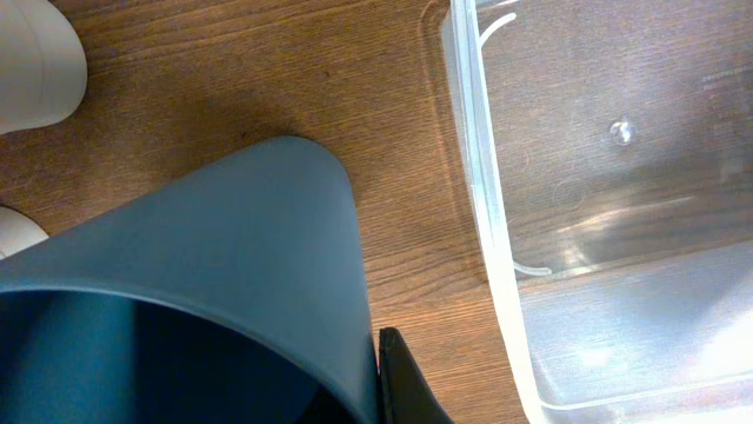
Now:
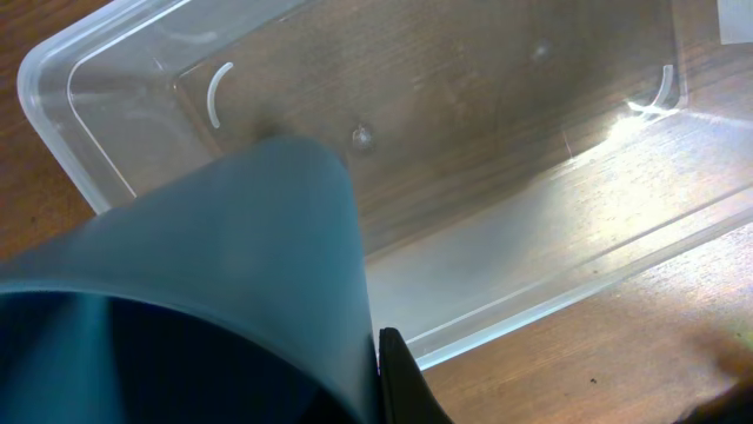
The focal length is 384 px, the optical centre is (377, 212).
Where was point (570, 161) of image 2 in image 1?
out of view
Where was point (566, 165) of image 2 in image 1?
out of view
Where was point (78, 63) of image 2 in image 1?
out of view
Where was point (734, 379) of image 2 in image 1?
out of view
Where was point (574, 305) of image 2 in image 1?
out of view
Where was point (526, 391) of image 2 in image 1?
out of view
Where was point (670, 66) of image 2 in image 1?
out of view
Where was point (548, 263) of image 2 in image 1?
out of view
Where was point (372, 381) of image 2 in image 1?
on the gripper
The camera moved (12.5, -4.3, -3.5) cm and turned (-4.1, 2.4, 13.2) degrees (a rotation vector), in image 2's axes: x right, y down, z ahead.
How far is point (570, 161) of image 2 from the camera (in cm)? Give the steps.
In image 1: out of view, so can't triangulate
Depth by eye ≈ 25.9 cm
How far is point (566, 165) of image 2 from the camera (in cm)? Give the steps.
In image 1: out of view, so can't triangulate
Depth by eye ≈ 26.0 cm
